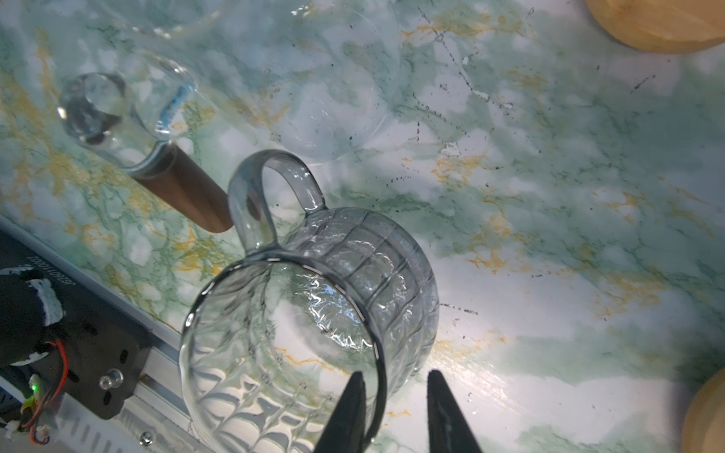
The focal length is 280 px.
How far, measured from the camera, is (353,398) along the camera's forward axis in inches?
3.00

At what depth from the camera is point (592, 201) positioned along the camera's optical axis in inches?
5.86

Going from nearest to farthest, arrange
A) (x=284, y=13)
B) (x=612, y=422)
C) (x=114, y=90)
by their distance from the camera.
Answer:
(x=114, y=90) < (x=612, y=422) < (x=284, y=13)

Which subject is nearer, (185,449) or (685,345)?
(685,345)

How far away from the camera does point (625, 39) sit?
5.02 inches

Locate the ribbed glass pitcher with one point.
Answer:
(388,266)

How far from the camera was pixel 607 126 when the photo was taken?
5.73 inches

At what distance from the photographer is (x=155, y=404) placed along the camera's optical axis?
0.772 feet

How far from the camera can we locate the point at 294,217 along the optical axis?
200 millimetres

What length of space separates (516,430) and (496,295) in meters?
0.081

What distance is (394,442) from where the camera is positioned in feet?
0.609

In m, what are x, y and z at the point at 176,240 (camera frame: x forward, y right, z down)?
(0.227, -0.138, 0.010)

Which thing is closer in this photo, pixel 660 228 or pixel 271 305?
pixel 660 228

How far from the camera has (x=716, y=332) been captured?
0.435 ft

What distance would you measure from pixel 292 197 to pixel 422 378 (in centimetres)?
14.4

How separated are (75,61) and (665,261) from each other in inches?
16.98

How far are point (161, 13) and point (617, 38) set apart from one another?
0.299 metres

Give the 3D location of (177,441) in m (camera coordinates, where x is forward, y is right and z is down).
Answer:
(0.229, -0.138, 0.153)
